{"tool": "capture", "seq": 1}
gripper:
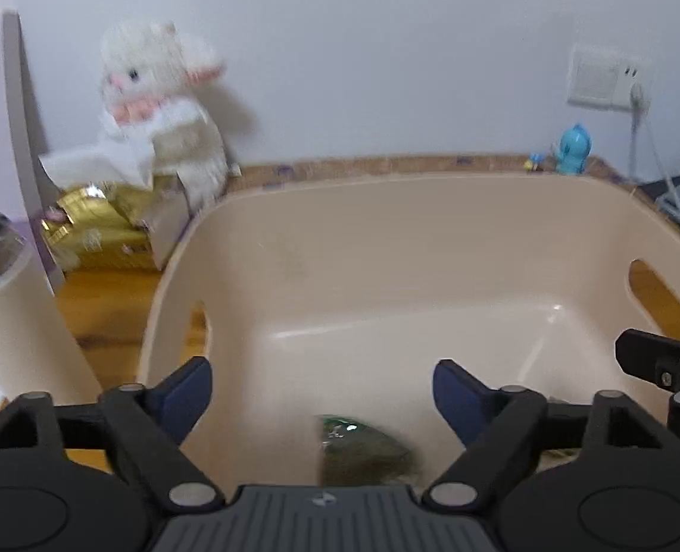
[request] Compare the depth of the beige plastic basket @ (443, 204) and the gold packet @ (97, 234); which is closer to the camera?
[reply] the beige plastic basket
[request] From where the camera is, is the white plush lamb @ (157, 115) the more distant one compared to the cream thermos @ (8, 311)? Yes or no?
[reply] yes
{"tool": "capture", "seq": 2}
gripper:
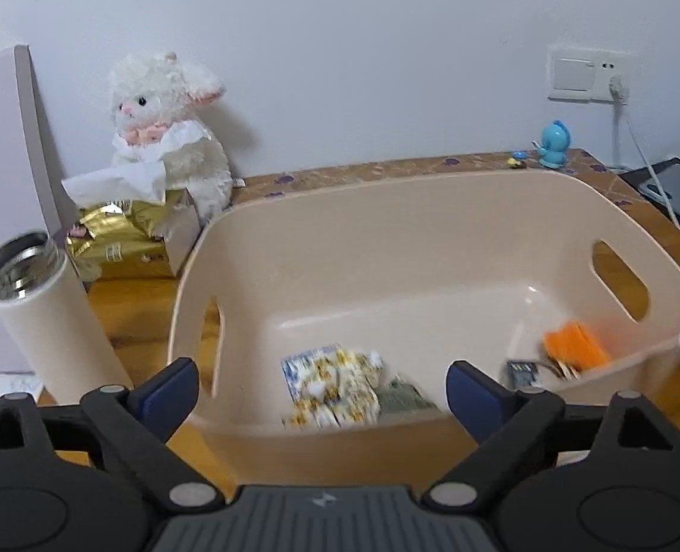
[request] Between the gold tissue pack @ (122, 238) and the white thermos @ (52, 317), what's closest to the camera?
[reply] the white thermos
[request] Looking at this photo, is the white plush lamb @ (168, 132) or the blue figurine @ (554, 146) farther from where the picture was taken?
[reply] the blue figurine
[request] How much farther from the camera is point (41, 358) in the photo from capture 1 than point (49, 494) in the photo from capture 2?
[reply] 15.1 centimeters
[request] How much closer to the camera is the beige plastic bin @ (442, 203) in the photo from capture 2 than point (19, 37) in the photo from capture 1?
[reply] 8.3 centimeters
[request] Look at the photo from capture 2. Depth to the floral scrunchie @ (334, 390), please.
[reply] 27.2 centimeters
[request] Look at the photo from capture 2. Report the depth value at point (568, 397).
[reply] 16.5 centimeters
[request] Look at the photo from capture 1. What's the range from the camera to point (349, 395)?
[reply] 27.8 centimeters
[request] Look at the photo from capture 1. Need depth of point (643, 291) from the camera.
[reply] 34.4 centimeters
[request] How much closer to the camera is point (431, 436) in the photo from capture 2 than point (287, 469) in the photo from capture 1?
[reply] 7.1 centimeters
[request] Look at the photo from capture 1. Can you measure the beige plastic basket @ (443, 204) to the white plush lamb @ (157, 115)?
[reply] 30.1 centimeters
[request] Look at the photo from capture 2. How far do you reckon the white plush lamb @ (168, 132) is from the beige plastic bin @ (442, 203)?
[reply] 31.5 centimeters
